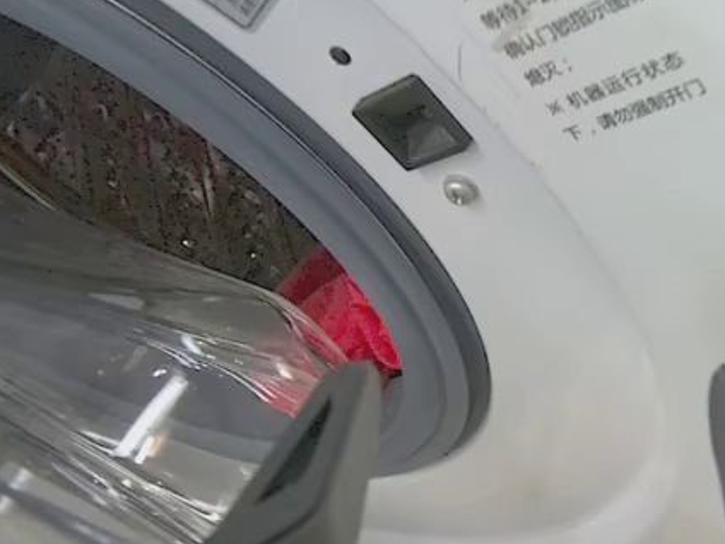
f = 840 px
Operator: If I'm looking through this camera, how far away is the spot at (409, 224)? Answer in inches.
Robot: That's 9.8 inches.
Operator: Need to know the nearer one: the spot at (483, 298) or the spot at (636, 182).
Robot: The spot at (636, 182) is closest.
Operator: How far would I have to move to get from the spot at (483, 298) to the spot at (636, 182) in a straight line? Answer in inches.
Robot: Somewhere around 4.0 inches.
Operator: What's the straight distance from the spot at (667, 86) over to the spot at (310, 124)? Answer in inches.
Robot: Roughly 4.4 inches.
Operator: Which is nearest the camera out of the spot at (409, 339) and the spot at (310, 124)?
Robot: The spot at (310, 124), it seems.
Operator: How far off is the spot at (667, 86) from whoever took this picture? Answer in inches.
Robot: It's 5.6 inches away.
